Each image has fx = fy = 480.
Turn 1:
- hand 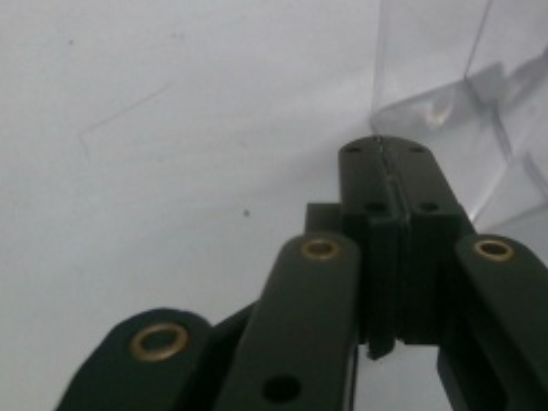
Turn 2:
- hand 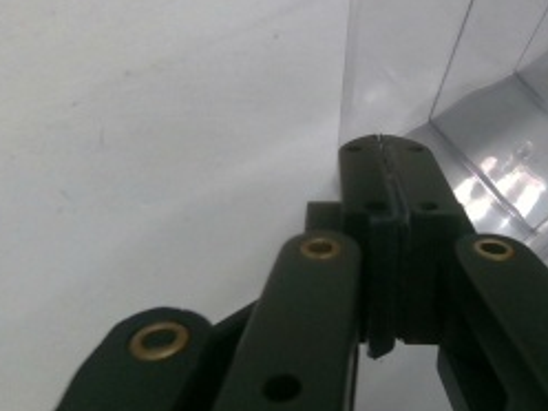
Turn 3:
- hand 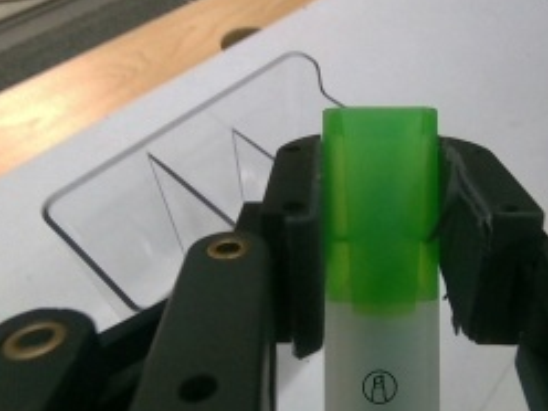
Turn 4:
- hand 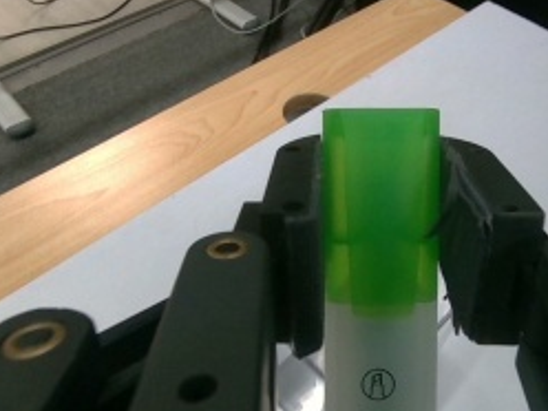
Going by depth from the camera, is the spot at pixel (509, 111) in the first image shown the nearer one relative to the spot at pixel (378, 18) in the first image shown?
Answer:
Yes.
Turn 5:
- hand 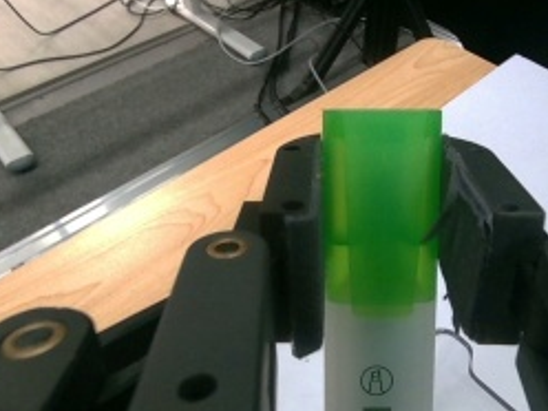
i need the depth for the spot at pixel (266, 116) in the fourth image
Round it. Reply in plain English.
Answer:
Roughly 42 cm.
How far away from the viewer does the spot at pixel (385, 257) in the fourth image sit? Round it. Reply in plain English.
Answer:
I'd say 9 cm.
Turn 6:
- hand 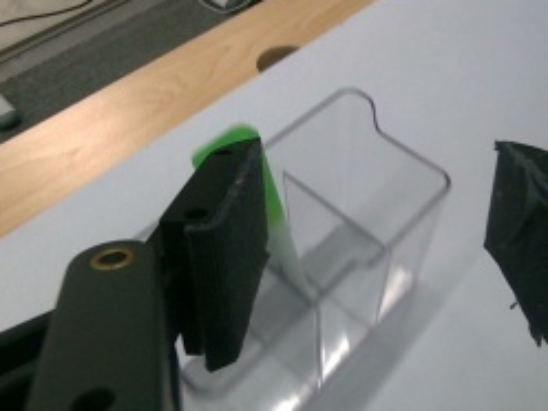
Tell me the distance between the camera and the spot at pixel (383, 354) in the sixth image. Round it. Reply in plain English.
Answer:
It's about 24 cm away.
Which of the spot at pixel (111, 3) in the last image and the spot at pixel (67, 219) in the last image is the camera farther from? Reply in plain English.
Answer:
Farther: the spot at pixel (111, 3) in the last image
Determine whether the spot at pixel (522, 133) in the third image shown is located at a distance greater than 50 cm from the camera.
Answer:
No.
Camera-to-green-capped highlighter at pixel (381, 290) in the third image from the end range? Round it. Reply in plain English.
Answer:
Somewhere near 9 cm.
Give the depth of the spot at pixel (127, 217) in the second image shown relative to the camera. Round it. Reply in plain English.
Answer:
The spot at pixel (127, 217) in the second image shown sits about 15 cm away.
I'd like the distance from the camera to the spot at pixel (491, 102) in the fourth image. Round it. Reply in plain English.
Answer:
About 39 cm.
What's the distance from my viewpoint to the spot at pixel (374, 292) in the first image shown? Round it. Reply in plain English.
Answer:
I'd estimate 9 cm.
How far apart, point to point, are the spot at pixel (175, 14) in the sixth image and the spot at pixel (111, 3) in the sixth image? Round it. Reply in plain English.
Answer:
Looks like 23 cm.
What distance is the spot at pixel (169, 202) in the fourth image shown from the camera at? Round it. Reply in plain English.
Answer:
Depth: 34 cm.
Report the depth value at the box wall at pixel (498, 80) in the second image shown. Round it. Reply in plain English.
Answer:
Approximately 17 cm.
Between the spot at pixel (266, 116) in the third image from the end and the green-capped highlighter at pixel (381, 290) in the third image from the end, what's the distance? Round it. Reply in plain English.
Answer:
It comes to 35 cm.
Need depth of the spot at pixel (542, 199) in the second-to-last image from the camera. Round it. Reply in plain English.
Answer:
About 33 cm.
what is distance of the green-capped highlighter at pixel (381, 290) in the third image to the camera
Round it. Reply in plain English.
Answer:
Close to 9 cm.
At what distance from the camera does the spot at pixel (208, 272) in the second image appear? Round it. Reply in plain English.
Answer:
I'd estimate 14 cm.
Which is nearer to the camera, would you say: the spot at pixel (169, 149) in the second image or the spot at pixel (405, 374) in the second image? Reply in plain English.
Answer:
The spot at pixel (405, 374) in the second image, by the look of it.
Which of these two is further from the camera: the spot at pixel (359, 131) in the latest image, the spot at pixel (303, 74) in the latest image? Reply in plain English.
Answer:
My answer is the spot at pixel (303, 74) in the latest image.
